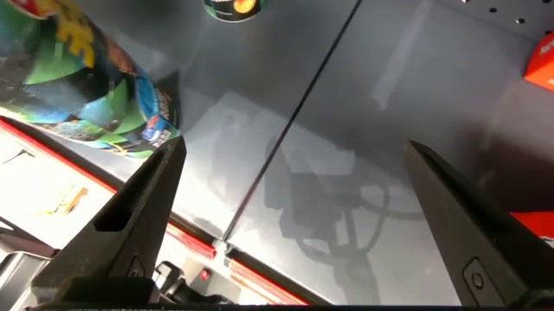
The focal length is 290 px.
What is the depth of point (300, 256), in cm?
23.7
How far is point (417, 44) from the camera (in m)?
0.286
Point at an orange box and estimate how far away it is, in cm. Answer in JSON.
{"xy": [539, 74], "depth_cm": 25.8}
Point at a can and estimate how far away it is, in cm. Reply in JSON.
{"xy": [78, 91], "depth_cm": 13.1}
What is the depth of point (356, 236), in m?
0.241
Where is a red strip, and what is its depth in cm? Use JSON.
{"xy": [245, 276], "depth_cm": 24.0}
